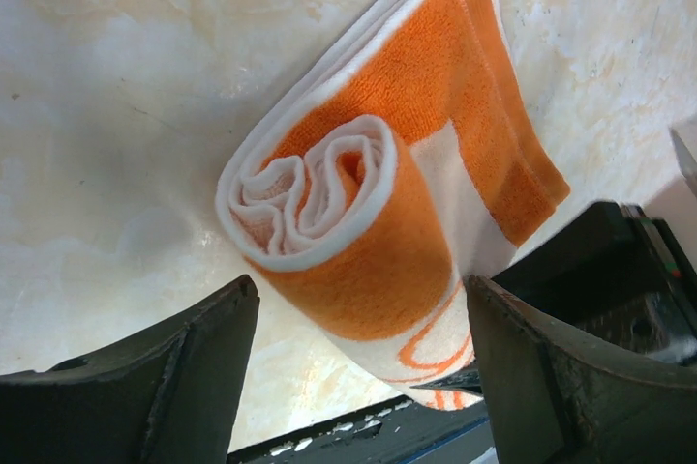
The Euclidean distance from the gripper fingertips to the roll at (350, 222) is 1.2in.
